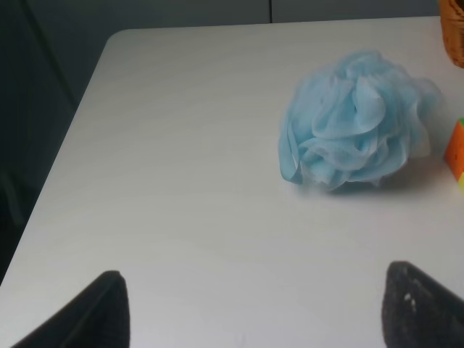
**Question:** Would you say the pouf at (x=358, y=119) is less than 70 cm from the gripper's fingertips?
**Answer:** yes

